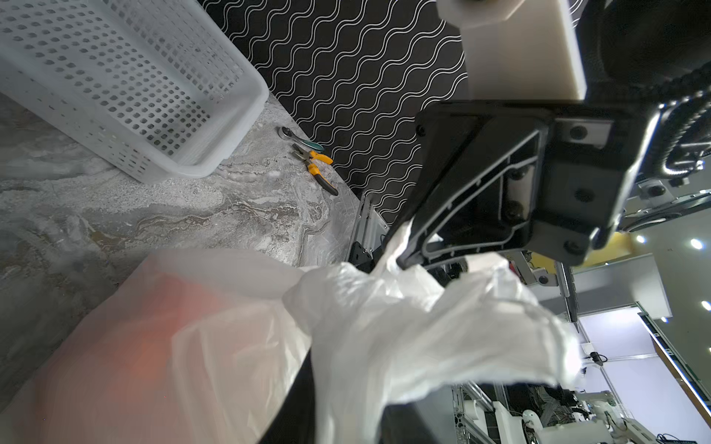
Prompt: Can you see if the white perforated basket at (134, 96) is left of the fingertips? True or false?
Response: true

Prompt: how much further forward from the fingertips to the white perforated basket at (134, 96)
(in cm)
Response: roughly 31 centimetres

